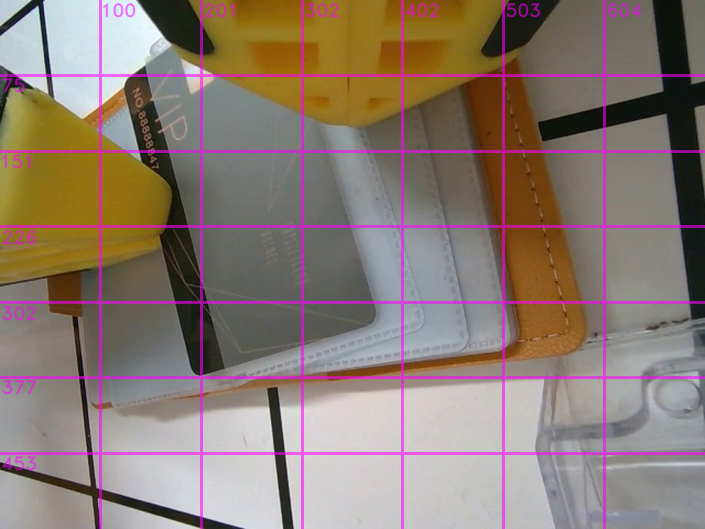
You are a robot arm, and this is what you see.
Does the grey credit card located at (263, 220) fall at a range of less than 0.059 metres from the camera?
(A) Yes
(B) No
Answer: B
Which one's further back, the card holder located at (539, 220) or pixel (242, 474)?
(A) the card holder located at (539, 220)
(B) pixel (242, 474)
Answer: B
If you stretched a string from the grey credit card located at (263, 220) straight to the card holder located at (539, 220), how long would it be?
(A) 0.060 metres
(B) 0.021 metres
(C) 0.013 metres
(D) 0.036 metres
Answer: A
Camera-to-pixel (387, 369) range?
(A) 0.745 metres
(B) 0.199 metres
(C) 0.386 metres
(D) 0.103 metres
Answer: D
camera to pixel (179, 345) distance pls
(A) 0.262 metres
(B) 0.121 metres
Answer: B
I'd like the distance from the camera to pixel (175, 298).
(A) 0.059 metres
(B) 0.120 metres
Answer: B
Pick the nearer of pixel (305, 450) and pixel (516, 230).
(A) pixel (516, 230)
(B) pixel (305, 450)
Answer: A
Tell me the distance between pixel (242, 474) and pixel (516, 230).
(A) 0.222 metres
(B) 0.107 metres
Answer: B
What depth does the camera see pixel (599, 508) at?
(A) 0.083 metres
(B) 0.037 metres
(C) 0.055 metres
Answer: A
